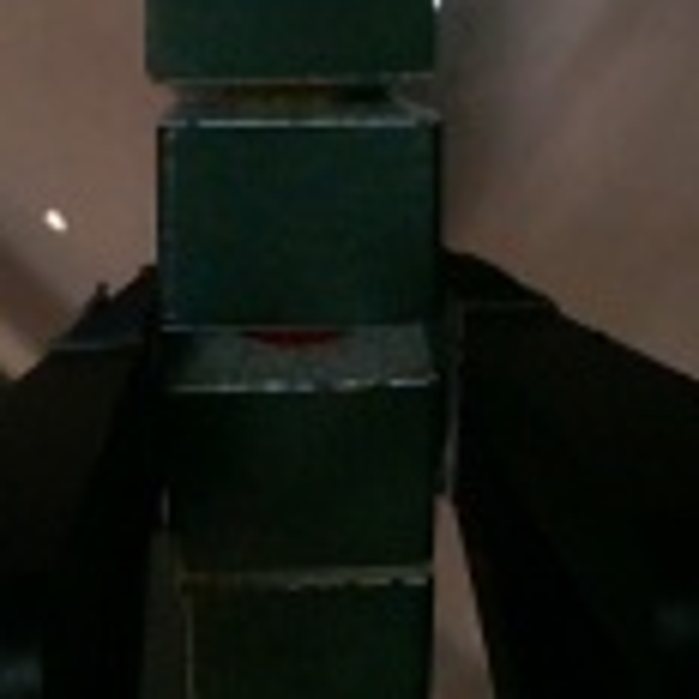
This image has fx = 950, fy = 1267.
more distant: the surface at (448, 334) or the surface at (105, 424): the surface at (448, 334)
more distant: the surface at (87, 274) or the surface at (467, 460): the surface at (87, 274)
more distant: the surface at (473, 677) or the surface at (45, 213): the surface at (473, 677)
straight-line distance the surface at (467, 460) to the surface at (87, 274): 12.7 centimeters
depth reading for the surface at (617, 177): 22.5 centimeters
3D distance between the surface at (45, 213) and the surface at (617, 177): 13.4 centimeters
